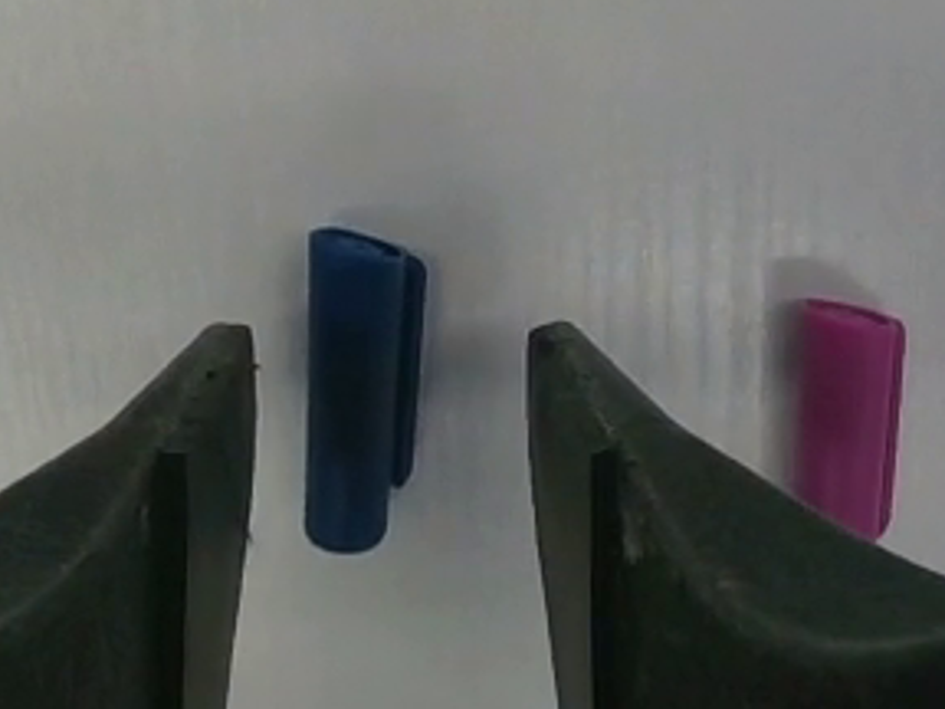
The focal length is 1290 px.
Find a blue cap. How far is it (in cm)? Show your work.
Pixel: (356, 385)
Opposite edges: (309, 389), (417, 392)
Size in the image = sqrt((417 - 309)^2 + (392 - 389)^2) = 108 px
True size ≈ 1.4 cm
Depth = focal length * true size / size in the image = 1290 * 1.4 / 108 = 16.7 cm
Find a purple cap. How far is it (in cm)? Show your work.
Pixel: (844, 411)
Opposite edges: (792, 420), (897, 420)
Size in the image = 897 - 792 = 105 px
True size ≈ 1.3 cm
Depth = focal length * true size / size in the image = 1290 * 1.3 / 105 = 16.0 cm
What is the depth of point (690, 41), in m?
0.156
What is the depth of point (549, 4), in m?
0.154
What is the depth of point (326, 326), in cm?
15.7
